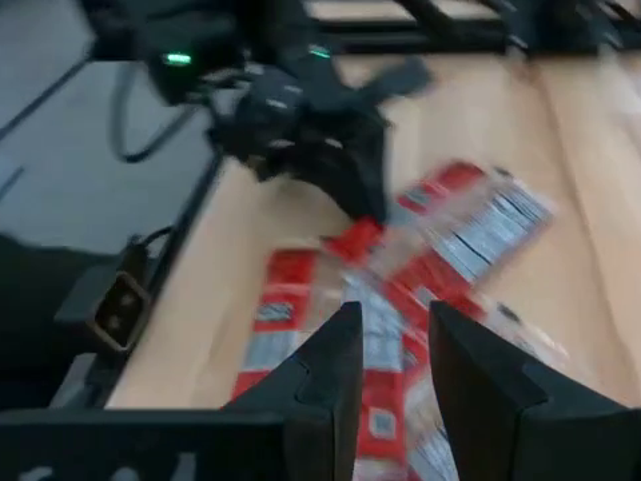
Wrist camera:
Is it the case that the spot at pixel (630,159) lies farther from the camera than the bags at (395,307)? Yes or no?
Yes
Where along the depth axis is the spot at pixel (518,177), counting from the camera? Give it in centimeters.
It's roughly 38.7 cm from the lens.
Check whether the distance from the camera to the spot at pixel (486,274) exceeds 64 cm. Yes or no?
No
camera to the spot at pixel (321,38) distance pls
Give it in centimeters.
Roughly 33.3 cm.
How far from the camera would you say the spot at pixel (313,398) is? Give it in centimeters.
6.0 cm or so.
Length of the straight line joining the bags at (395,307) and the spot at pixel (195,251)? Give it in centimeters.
Looks like 18.3 cm.
